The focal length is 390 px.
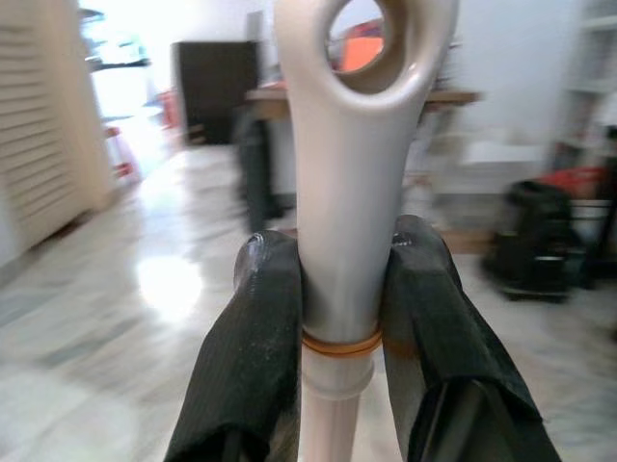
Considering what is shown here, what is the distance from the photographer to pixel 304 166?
2.82 inches

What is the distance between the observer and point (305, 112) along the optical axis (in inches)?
2.58

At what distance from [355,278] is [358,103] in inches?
1.41

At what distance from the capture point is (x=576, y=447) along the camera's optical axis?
0.91 m

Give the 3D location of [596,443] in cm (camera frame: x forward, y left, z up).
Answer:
(91.8, -65.6, -49.7)

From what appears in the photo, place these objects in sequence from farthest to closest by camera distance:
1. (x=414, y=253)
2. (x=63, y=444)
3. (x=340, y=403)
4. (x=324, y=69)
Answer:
(x=63, y=444), (x=340, y=403), (x=414, y=253), (x=324, y=69)

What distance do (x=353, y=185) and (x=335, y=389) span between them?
0.06 m

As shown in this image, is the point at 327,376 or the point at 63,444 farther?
the point at 63,444

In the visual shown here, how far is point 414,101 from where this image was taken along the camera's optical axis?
0.07 meters

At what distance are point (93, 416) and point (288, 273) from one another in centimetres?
115.4

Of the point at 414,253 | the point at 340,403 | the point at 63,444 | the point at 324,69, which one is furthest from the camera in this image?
the point at 63,444

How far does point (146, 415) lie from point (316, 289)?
1.09 metres

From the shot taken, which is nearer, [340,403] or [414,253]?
[414,253]

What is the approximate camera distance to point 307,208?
0.08m

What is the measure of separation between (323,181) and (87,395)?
1216 millimetres

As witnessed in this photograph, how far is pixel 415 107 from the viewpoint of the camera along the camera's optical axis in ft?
0.23

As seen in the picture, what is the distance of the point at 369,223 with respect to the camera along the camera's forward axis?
0.07 metres

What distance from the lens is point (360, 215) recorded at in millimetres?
74

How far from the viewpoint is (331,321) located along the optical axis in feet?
0.29

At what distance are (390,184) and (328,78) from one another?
24 millimetres

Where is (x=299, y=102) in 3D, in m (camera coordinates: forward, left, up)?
(0.065, 0.002, 0.021)

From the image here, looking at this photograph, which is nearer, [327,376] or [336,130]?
[336,130]

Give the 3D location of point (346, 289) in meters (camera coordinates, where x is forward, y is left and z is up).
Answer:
(0.083, -0.007, -0.013)
